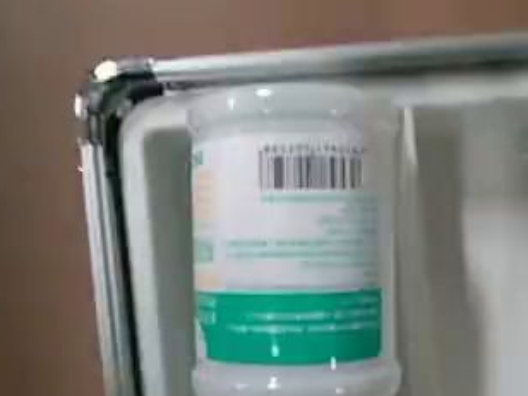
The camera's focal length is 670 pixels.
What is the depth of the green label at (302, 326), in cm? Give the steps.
Real span ≈ 3.6 cm
Endpoints: (201, 329), (381, 325)
Span in the image = √((381 - 201)² + (329 - 325)²) = 180 px
Depth = focal length · real span / span in the image = 670 · 3.6 / 180 = 13.4 cm
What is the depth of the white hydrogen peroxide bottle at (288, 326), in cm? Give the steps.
Real span ≈ 3.9 cm
Endpoints: (197, 327), (393, 325)
Span in the image = √((393 - 197)² + (327 - 325)²) = 196 px
Depth = focal length · real span / span in the image = 670 · 3.9 / 196 = 13.3 cm
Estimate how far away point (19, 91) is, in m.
0.271
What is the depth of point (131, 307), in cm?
16.4
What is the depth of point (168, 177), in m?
0.163
